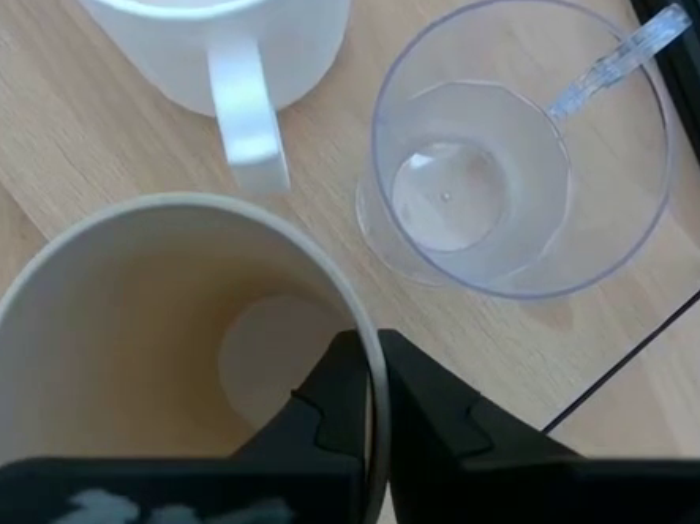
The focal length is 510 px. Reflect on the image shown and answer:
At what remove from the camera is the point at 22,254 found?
0.24 meters

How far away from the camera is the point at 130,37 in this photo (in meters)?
0.13

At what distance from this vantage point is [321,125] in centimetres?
20.8

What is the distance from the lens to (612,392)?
249mm

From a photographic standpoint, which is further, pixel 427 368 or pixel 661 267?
pixel 661 267

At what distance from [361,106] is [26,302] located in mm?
151

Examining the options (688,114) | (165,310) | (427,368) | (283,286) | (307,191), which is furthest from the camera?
(688,114)

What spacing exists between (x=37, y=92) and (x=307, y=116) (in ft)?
0.36

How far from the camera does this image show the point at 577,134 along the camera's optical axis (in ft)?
0.71

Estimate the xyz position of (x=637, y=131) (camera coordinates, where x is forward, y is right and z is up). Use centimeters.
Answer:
(23.4, 12.7, 5.8)

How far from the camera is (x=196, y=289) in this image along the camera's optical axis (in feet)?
0.46

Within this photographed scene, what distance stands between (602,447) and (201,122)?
0.768ft

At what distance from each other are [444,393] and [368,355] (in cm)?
1.7

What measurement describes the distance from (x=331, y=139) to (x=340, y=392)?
15.0 cm

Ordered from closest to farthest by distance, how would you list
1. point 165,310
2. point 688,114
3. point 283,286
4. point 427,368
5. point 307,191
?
point 427,368
point 165,310
point 283,286
point 307,191
point 688,114

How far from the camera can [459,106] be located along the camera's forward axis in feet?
0.69

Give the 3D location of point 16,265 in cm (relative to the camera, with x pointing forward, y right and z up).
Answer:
(23.6, -16.2, -0.2)

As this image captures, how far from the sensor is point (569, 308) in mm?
208

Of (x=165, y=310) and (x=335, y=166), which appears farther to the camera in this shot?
(x=335, y=166)

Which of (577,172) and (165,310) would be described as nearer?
(165,310)

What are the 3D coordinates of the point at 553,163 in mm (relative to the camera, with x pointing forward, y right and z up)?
(214, 83, 40)

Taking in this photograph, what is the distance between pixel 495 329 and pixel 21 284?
0.545 ft

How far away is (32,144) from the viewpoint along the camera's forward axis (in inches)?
7.76
